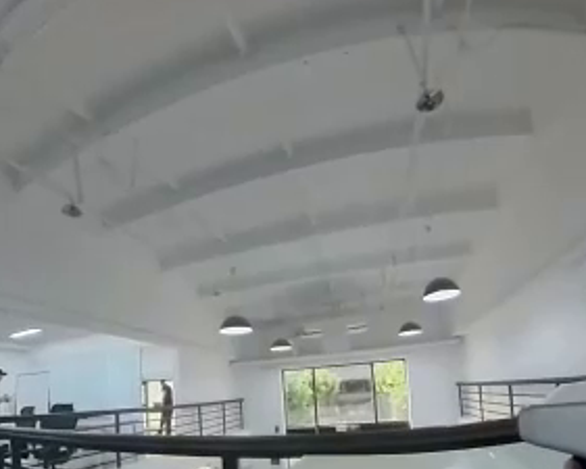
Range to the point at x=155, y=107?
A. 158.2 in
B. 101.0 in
B. 101.0 in
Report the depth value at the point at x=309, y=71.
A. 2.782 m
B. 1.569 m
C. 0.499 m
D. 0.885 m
A. 2.782 m
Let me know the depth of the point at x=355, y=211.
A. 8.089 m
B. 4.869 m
B. 4.869 m
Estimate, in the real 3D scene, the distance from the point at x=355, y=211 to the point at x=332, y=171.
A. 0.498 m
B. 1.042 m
B. 1.042 m
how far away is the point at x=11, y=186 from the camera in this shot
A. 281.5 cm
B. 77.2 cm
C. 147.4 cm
A. 281.5 cm
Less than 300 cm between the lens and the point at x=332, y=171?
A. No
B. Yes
A. No
